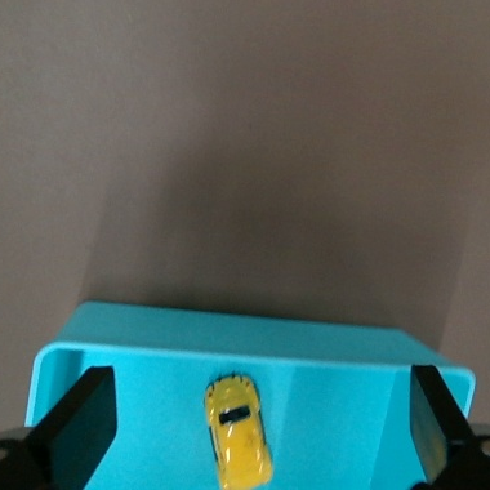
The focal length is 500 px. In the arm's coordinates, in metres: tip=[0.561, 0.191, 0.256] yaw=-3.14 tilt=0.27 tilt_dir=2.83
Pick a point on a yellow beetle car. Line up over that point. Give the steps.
Yellow beetle car: pixel (232, 400)
Where the gripper would land: (204, 213)
Gap right in the image: about 0.013 m
Gap up in the image: about -0.143 m
Image right, in the arm's axes = (cos(yaw), sin(yaw)) = (cos(-3.14), sin(-3.14)) = (-1.000, -0.002)
Image up, in the arm's axes = (-sin(yaw), cos(yaw)) = (0.002, -1.000)
Move = gap right * image right + gap up * image up = 0.013 * (-1.000, -0.002) + (-0.143) * (0.002, -1.000) = (-0.013, 0.143) m
Target = tip + move = (0.561, 0.191) + (-0.013, 0.143) = (0.548, 0.334) m
Length of the move = sqrt((-0.013)^2 + 0.143^2) = 0.144 m
Lined up before the move (within 0.02 m)? 0.144 >= 0.02, so no
